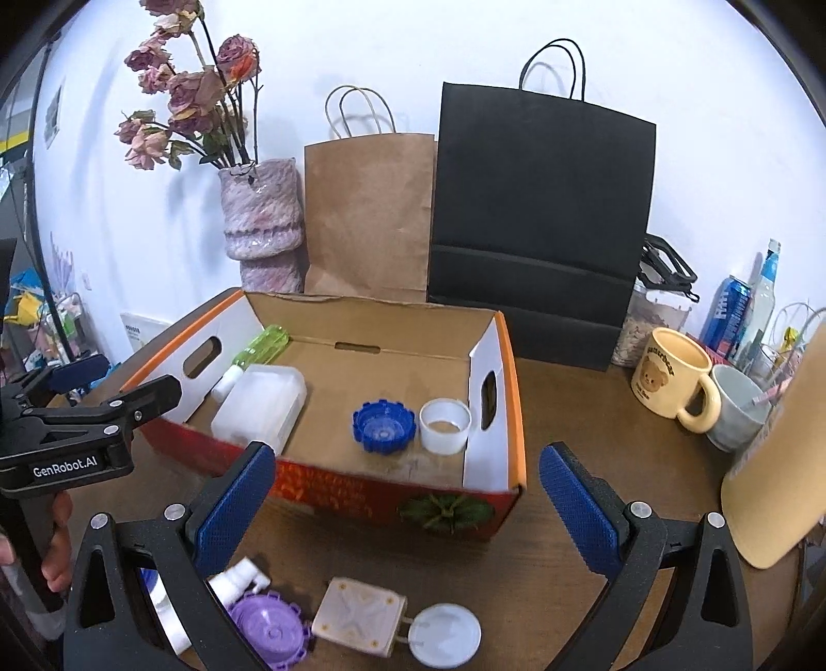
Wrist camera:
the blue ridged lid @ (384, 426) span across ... 5.2 centimetres.
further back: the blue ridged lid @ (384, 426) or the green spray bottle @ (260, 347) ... The green spray bottle.
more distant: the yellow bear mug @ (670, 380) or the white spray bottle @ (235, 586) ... The yellow bear mug.
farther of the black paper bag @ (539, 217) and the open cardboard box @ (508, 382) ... The black paper bag.
